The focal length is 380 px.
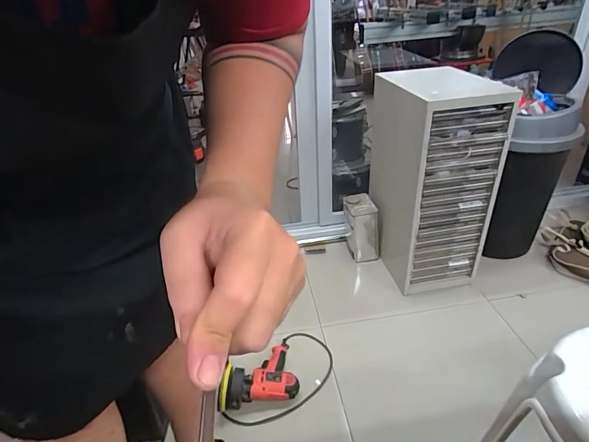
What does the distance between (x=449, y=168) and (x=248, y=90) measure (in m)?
0.956

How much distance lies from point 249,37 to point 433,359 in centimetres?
118.7

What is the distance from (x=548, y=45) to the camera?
1.335 metres

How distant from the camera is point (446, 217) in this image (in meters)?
1.256

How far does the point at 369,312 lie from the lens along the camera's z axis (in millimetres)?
1456

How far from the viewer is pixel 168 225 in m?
0.234

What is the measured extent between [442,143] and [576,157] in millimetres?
1417

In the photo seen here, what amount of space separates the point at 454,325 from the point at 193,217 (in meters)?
1.264

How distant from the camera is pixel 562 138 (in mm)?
1224

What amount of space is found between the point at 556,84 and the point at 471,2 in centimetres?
49.8

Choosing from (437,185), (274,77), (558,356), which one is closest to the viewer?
(274,77)

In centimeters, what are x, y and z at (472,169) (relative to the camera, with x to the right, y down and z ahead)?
(55.0, -15.9, 115.8)

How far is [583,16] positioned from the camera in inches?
56.58

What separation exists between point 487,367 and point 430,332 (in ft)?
0.656

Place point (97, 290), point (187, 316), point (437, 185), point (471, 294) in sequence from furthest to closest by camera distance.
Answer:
point (471, 294) > point (437, 185) > point (97, 290) > point (187, 316)

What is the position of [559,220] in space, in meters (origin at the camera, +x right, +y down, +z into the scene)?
(1.125, -0.004, 1.595)

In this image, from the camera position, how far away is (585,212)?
5.233 ft

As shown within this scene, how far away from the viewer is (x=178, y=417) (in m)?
0.776

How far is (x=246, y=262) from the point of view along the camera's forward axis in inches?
7.63

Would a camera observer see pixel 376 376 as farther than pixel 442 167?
Yes

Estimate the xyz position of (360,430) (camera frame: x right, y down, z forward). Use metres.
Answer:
(0.215, 0.680, 1.218)

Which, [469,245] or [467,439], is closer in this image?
[467,439]

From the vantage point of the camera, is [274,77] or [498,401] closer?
[274,77]
